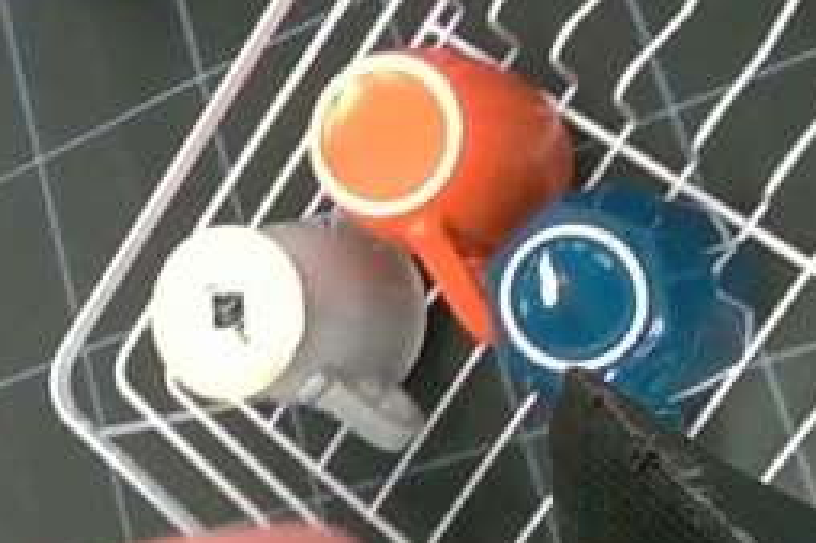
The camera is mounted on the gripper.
Horizontally in the photo, is the path from the orange mug @ 438,149 to the white mug @ 281,310 to the right or to the left?
A. right
B. left

B

Up or down in the image: which way must the white mug @ 281,310 move to reach the orange mug @ 438,149?
A. up
B. down

A

